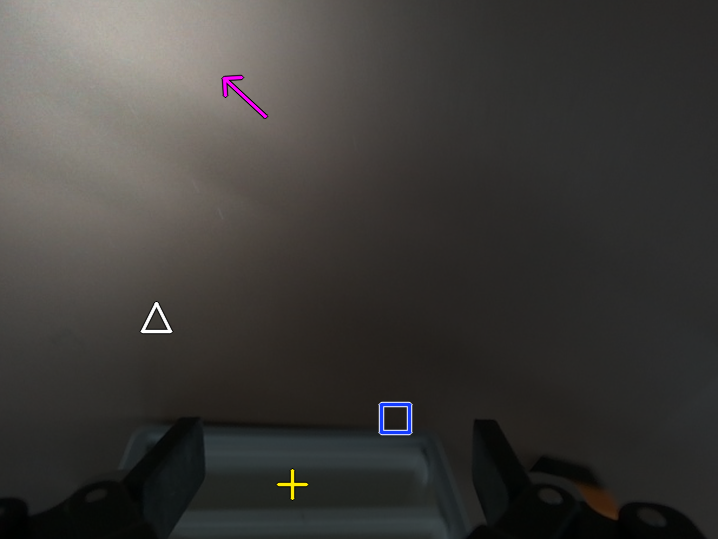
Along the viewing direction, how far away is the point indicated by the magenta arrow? I'd say 29.3 cm.
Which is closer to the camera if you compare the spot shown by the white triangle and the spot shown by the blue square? The spot shown by the white triangle is closer to the camera.
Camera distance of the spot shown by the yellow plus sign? I'd estimate 44.3 cm.
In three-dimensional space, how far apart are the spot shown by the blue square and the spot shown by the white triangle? Estimated: 24.0 cm.
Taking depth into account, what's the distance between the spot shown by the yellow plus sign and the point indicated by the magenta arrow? It's about 36.5 cm.
